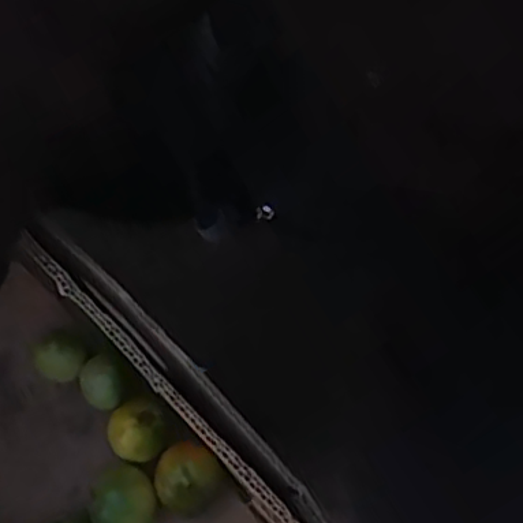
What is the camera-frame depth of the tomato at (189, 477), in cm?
52.4
